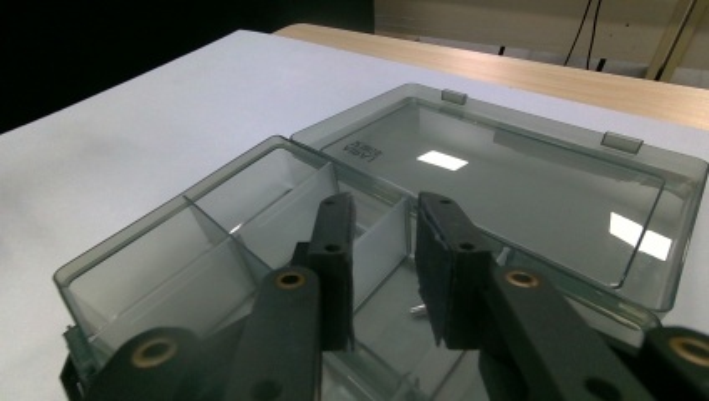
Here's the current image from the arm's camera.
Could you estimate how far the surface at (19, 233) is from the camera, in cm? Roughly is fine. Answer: 25 cm, roughly.
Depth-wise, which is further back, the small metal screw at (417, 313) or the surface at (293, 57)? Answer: That would be the surface at (293, 57).
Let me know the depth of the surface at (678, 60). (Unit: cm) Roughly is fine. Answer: Approximately 109 cm.
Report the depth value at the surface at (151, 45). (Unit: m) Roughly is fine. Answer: That's 0.72 m.
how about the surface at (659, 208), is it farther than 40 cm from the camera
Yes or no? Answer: no
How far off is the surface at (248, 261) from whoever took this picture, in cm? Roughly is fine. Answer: It's about 16 cm away.
